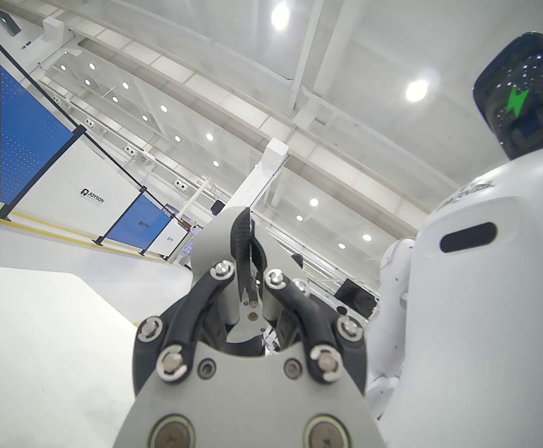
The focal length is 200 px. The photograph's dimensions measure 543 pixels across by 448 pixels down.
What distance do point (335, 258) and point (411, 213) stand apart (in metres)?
2.690

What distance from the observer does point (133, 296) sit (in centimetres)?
227.2

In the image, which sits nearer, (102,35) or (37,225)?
(37,225)

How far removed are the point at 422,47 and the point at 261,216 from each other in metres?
4.717

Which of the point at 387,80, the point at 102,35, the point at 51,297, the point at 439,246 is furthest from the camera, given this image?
the point at 102,35

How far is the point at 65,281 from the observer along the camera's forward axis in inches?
21.32

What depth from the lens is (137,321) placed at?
1881 millimetres

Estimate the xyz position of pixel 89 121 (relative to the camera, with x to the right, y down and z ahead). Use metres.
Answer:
(-4.655, -2.933, 5.341)

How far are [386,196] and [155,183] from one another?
580.5cm

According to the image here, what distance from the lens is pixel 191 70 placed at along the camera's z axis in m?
4.061

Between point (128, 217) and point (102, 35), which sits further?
point (102, 35)

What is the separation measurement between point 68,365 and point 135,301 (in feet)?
7.349

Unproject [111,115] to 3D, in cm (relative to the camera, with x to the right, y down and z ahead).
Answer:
(-426.5, -326.8, 570.1)

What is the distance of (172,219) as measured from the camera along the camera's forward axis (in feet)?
14.504

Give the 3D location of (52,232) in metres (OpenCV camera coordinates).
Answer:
(-2.293, 0.063, 2.143)

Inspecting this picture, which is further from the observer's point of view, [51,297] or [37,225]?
[37,225]

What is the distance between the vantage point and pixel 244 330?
0.742 ft

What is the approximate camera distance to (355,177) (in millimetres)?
3646

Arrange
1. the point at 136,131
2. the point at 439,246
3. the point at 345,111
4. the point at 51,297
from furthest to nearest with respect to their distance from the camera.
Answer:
1. the point at 136,131
2. the point at 345,111
3. the point at 51,297
4. the point at 439,246

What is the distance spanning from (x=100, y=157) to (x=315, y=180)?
139.89 inches

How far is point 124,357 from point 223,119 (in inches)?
183.90

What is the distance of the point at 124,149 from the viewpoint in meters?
5.562

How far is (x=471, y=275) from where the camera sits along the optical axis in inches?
7.64
